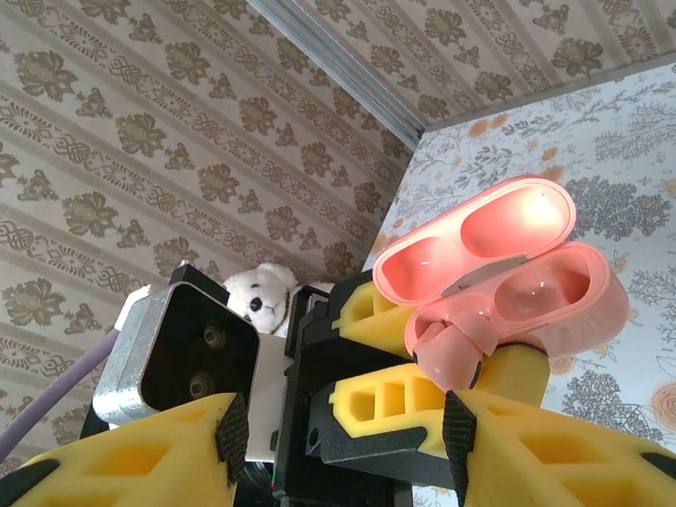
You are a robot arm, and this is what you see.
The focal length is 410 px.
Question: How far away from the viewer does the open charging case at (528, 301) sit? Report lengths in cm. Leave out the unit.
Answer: 11.1

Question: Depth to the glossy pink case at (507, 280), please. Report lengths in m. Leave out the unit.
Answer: 0.115

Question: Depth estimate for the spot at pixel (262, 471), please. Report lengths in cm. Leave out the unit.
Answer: 15.4

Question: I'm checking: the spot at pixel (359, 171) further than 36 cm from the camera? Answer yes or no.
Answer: yes

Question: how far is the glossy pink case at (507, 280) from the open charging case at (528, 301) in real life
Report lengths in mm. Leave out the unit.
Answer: 8

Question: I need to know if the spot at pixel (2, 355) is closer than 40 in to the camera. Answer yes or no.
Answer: yes

